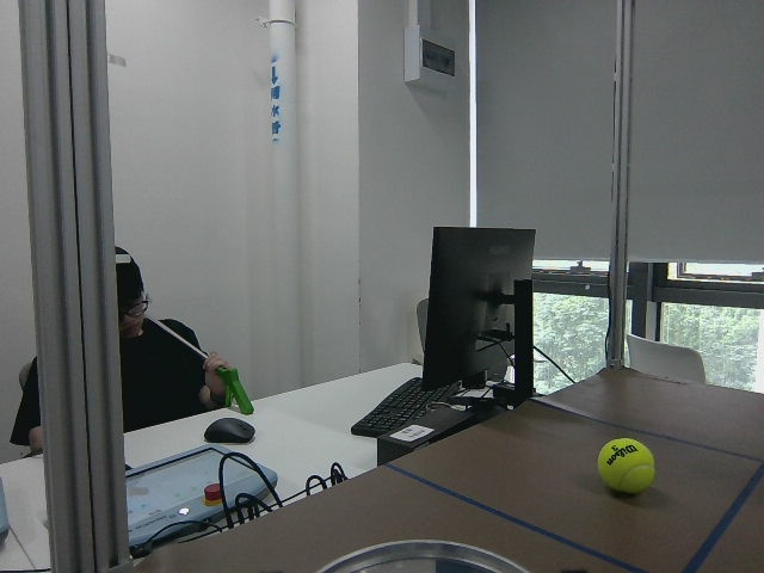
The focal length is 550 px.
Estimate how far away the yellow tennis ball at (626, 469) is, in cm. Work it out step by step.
Physical size ≈ 6.6 cm
Edge pixels: (626, 438), (626, 492)
Size in the image = 492 - 438 = 54 px
Depth = focal length · physical size / size in the image = 550 · 6.6 / 54 = 67.2 cm
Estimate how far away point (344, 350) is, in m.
2.534
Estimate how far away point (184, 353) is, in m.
1.675
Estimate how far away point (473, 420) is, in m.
1.118
